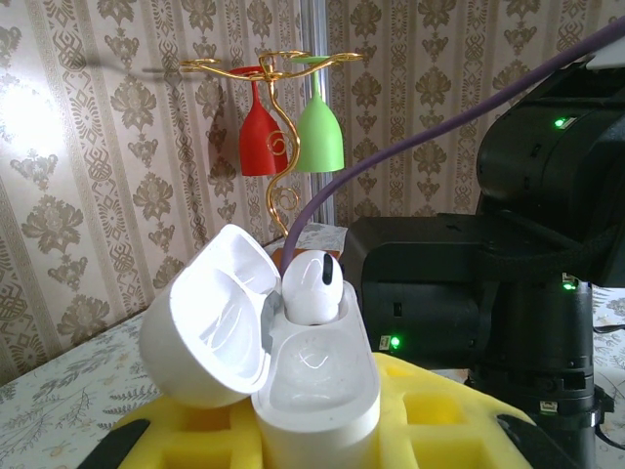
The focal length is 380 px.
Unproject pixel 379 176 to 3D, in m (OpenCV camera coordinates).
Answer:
(0.141, -0.130, 0.846)

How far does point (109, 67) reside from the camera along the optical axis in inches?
19.59

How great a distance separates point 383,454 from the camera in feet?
0.179

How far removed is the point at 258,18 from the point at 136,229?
44.7 centimetres

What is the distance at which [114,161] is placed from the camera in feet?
1.710

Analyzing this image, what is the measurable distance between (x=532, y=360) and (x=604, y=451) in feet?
0.779

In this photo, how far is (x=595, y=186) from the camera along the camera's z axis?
14.6 cm

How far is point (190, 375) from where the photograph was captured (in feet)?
0.172

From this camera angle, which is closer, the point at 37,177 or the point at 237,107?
the point at 37,177

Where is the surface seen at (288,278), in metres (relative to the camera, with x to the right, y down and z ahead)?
(-0.007, 0.011, 0.092)

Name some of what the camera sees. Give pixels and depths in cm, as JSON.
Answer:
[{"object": "white charging case", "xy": [317, 386], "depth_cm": 6.3}]

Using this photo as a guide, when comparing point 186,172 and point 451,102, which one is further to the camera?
point 451,102

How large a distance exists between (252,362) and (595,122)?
0.158 m

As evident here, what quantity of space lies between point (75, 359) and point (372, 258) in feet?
1.551

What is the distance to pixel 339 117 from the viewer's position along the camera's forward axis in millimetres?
854

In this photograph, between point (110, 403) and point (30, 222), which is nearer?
point (110, 403)

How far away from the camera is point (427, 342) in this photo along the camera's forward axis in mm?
159

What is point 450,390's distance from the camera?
0.227 ft
